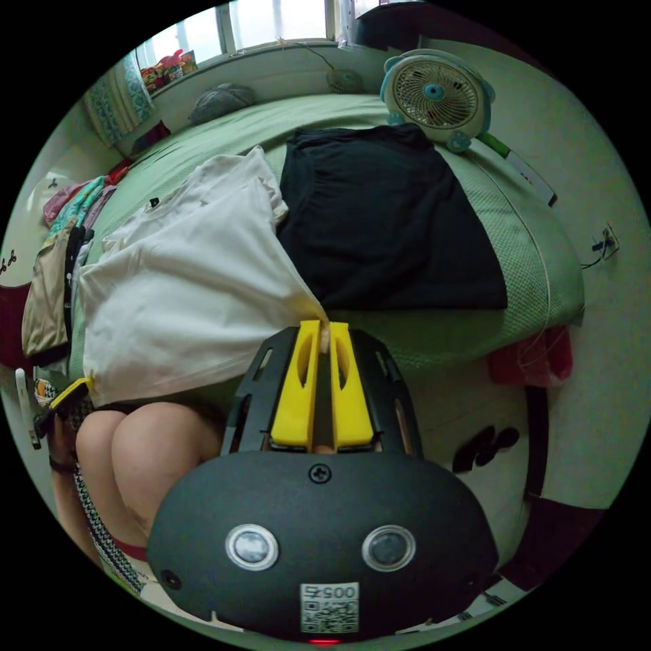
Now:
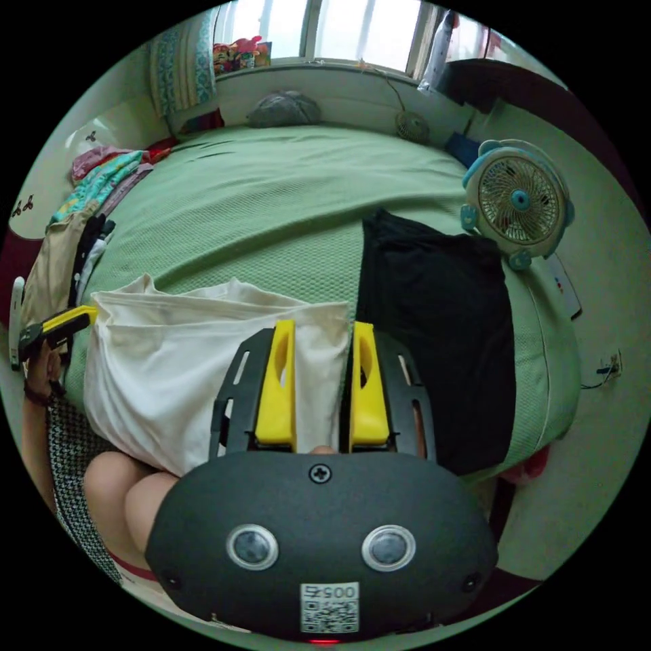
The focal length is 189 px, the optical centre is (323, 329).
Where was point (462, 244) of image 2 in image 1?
[381, 131]
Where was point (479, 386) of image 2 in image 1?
[429, 219]
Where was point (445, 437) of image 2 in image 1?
[397, 256]
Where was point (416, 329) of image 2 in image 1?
[336, 182]
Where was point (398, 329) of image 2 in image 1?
[317, 184]
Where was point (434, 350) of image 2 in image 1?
[359, 192]
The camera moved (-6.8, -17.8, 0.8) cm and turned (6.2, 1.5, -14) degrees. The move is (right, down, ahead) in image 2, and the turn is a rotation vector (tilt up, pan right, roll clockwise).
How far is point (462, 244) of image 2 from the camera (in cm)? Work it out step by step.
Same point in image 1: (381, 131)
Lens distortion: too large to triangulate
Estimated depth ≈ 29.8 cm
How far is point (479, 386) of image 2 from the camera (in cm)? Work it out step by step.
Same point in image 1: (429, 219)
Lens distortion: too large to triangulate
Estimated depth ≈ 22.6 cm
